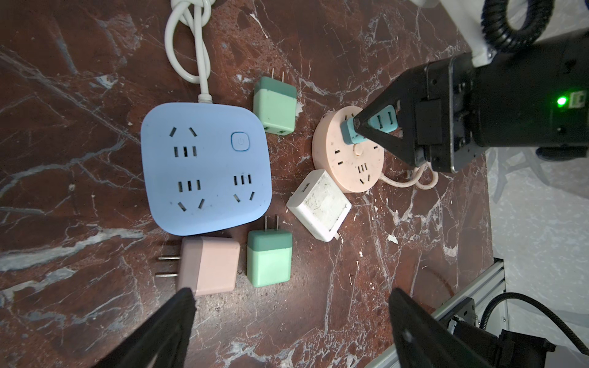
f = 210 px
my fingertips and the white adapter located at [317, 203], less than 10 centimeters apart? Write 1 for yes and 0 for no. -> 0
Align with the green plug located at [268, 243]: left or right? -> Left.
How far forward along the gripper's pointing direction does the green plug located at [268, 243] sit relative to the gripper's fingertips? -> 9.2 centimeters.
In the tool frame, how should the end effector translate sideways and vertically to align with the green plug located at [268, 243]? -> Left by 2.1 centimeters; down by 4.9 centimeters.
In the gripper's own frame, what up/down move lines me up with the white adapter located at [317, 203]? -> Down by 3.0 centimeters.
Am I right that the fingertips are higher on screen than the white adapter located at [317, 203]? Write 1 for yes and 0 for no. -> 0.
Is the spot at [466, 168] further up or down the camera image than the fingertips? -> Up.
